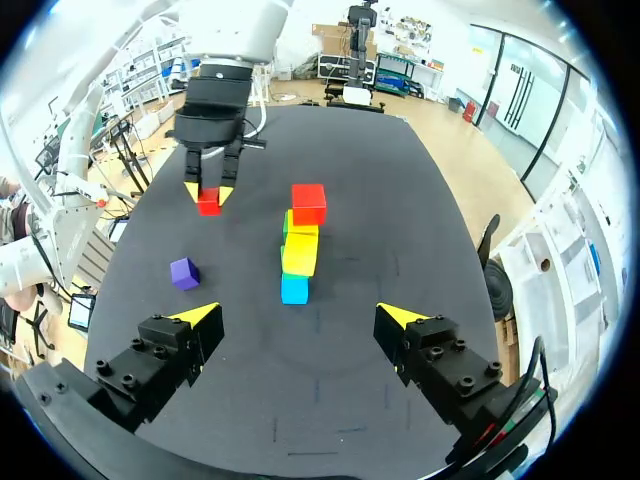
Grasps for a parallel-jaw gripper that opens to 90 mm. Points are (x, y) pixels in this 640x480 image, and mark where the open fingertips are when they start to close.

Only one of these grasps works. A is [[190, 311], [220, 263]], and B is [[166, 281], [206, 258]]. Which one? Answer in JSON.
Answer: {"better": "B", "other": "slips"}

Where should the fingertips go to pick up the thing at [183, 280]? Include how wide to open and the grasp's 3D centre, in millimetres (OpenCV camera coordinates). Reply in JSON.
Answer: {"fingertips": [[174, 301], [202, 254]], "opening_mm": 79, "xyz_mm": [-163, 62, 256]}

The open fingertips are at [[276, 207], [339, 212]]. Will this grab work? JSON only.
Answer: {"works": true}

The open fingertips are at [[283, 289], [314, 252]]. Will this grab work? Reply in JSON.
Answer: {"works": false, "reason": "finger_hits_object"}

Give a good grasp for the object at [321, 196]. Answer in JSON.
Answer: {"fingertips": [[267, 221], [345, 226]]}

